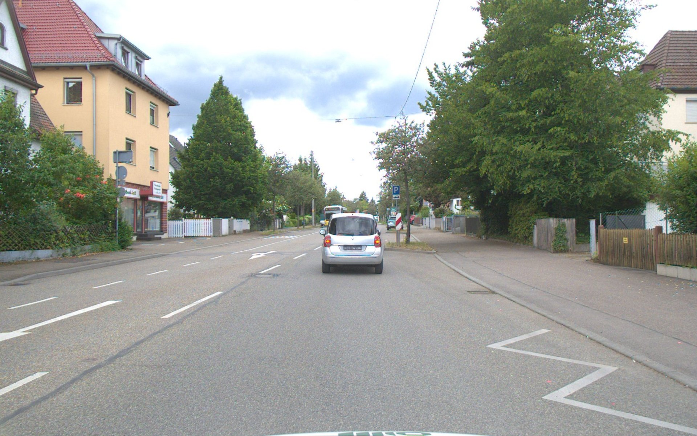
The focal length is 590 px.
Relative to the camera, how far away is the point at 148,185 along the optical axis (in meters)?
37.0

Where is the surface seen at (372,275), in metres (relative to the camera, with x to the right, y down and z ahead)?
(0.48, 1.53, 15.49)

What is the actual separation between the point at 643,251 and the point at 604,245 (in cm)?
224

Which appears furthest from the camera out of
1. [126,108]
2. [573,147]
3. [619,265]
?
[126,108]

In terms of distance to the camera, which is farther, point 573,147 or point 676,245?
point 573,147

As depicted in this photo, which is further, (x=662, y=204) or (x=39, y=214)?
(x=39, y=214)

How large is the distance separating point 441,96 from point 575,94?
8.12 metres

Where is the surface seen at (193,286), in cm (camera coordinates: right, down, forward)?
(-367, 157, 1334)

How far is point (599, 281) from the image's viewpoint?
13.2m

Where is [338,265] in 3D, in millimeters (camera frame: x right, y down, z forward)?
(-411, 1254, 15029)

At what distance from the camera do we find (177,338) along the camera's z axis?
297 inches

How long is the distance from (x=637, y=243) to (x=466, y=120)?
11.4 m

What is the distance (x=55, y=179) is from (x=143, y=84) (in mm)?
17365

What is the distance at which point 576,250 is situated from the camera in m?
21.4

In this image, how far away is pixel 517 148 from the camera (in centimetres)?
2195

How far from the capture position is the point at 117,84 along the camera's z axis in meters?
32.8

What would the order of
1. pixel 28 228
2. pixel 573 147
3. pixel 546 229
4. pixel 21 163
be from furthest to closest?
pixel 573 147 → pixel 546 229 → pixel 28 228 → pixel 21 163

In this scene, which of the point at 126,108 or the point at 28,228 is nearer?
the point at 28,228

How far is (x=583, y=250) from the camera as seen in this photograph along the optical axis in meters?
22.7

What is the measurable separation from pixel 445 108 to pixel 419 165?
18.3 ft

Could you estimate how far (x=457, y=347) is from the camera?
276 inches

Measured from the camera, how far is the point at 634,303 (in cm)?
1000

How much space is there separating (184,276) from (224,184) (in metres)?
32.0
